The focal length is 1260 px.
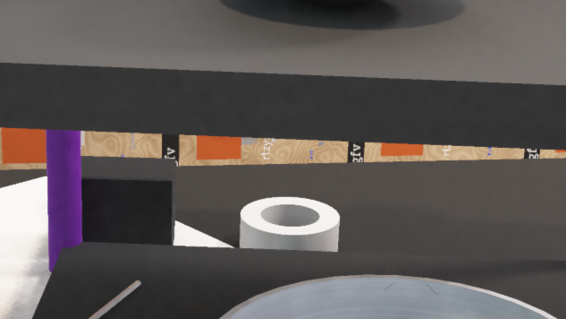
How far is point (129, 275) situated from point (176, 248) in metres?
0.039

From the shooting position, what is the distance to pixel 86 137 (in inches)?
38.80

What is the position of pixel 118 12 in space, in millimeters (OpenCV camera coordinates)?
(-43, -38, 330)

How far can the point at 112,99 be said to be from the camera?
28.2 cm

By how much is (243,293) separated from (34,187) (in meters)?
0.209

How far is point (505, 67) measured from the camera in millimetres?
293

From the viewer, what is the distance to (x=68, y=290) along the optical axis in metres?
0.588

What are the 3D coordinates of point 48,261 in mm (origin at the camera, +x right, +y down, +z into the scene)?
(-119, 52, 643)

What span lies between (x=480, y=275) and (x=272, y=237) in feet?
0.356

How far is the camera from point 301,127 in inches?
11.19

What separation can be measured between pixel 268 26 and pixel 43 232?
0.395m

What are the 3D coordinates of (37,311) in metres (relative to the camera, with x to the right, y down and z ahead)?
(-0.110, 0.068, 0.567)

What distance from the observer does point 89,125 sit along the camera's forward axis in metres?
0.284

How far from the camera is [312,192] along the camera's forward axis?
764 mm

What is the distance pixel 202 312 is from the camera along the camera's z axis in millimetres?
572

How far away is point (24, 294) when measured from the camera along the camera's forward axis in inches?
24.27
